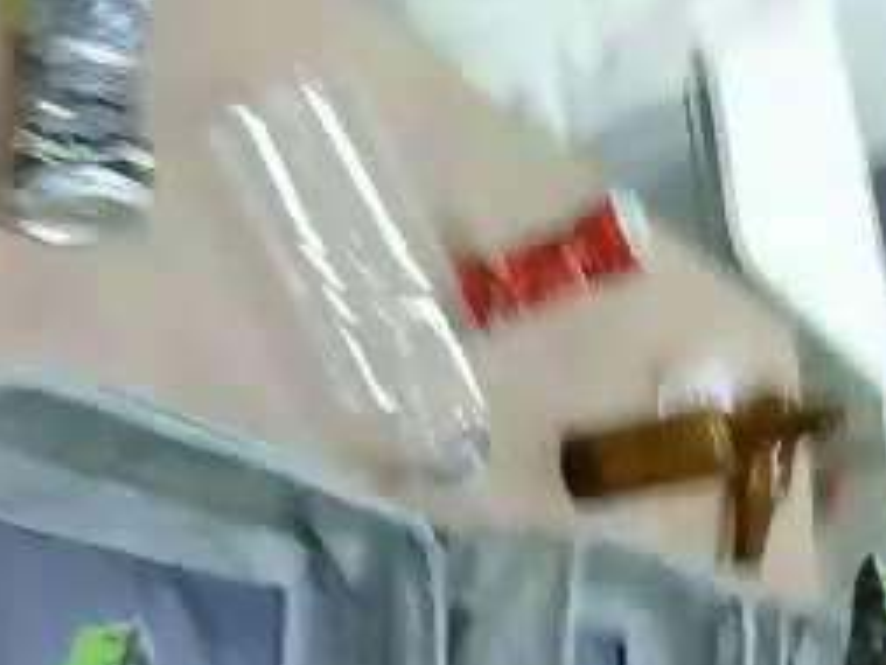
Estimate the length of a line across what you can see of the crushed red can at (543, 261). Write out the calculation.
Real size ~ 12.1 cm
Edge pixels: (459, 293), (646, 224)
Size in pixels = sqrt((646 - 459)**2 + (293 - 224)**2) = 199 px
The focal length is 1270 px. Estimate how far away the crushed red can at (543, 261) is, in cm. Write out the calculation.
Distance = focal length * real size / size in pixels = 1270 * 12.1 / 199 = 77.2 cm
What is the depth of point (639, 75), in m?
0.973
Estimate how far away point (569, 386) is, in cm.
87.3
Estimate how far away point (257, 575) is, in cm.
58.1
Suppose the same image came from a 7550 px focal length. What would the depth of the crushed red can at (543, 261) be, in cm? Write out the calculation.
Distance = focal length * real size / size in pixels = 7550 * 12.1 / 199 = 459.1 cm
